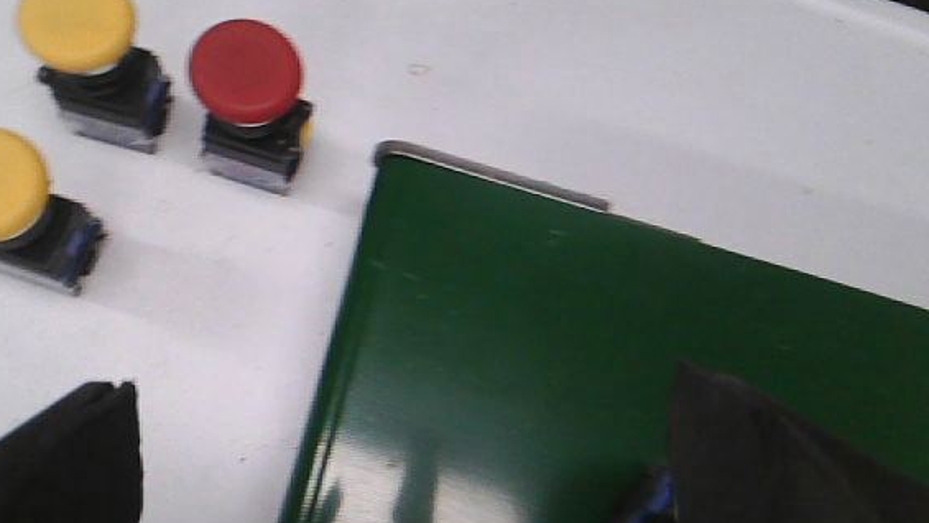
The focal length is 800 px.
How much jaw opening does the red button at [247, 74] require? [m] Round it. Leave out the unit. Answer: 0.04
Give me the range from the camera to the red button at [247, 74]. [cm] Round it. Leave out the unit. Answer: 27
